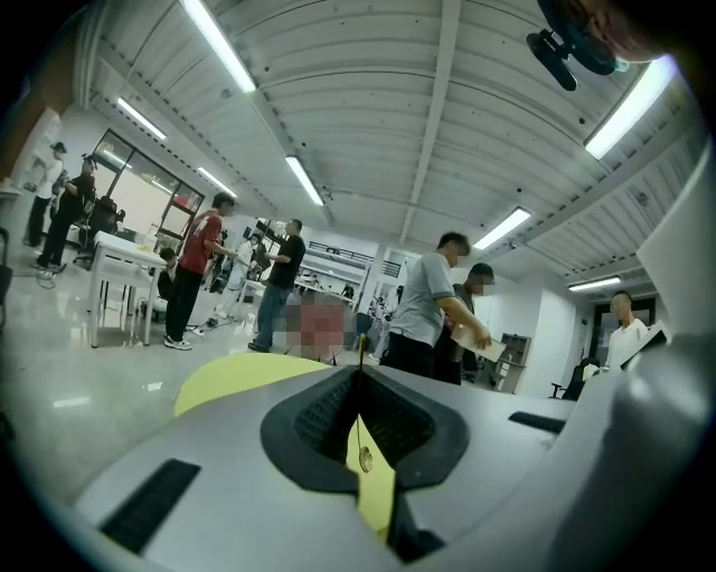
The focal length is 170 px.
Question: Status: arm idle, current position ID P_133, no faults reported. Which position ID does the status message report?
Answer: P_133

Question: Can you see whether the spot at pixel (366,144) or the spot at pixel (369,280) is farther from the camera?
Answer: The spot at pixel (369,280)

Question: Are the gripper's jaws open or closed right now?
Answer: The gripper looks closed, with its jaw tips meeting.

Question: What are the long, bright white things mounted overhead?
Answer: Ceiling lights

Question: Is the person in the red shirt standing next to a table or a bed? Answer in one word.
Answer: Table

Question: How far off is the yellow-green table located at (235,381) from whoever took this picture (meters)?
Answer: 0.35 meters

